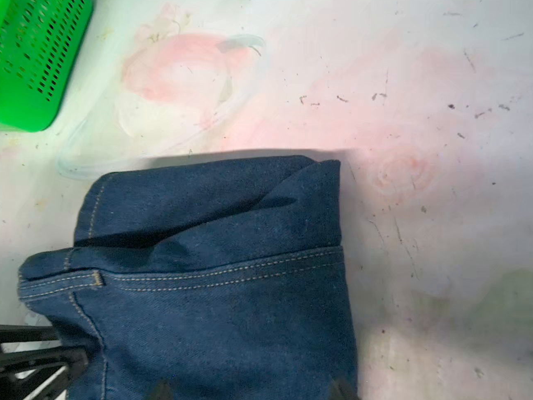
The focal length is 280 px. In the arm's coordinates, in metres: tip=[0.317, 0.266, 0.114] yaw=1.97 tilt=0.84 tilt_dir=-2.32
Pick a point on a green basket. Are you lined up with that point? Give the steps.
Green basket: at (23, 60)
Spot straight below the gripper: (294, 360)
Gap right in the picture ≈ -0.285 m
Gap up in the picture ≈ 0.276 m
Picture right, in the arm's axes = (cos(yaw), sin(yaw)) = (cos(1.97), sin(1.97)) = (-0.389, 0.921)
Picture up, in the arm's axes = (-sin(yaw), cos(yaw)) = (-0.921, -0.389)
Move = gap right × picture right + gap up × picture up = -0.285 × (-0.389, 0.921) + 0.276 × (-0.921, -0.389) = (-0.143, -0.370) m
Target = tip + move = (0.317, 0.266) + (-0.143, -0.370) = (0.174, -0.104) m
Length of the move = √((-0.143)² + (-0.370)²) = 0.397 m
Lined up (within 0.02 m)? 0.397 ≥ 0.02, so no
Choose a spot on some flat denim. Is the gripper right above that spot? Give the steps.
Flat denim: at (208, 273)
Spot straight below the gripper: (294, 360)
Gap right in the picture ≈ -0.044 m
Gap up in the picture ≈ 0.044 m
Picture right, in the arm's axes = (cos(yaw), sin(yaw)) = (cos(1.97), sin(1.97)) = (-0.389, 0.921)
Picture up, in the arm's axes = (-sin(yaw), cos(yaw)) = (-0.921, -0.389)
Move = gap right × picture right + gap up × picture up = -0.044 × (-0.389, 0.921) + 0.044 × (-0.921, -0.389) = (-0.023, -0.058) m
Target = tip + move = (0.317, 0.266) + (-0.023, -0.058) = (0.294, 0.208) m
Length of the move = √((-0.023)² + (-0.058)²) = 0.062 m
Lined up (within 0.02 m)? 0.062 ≥ 0.02, so no
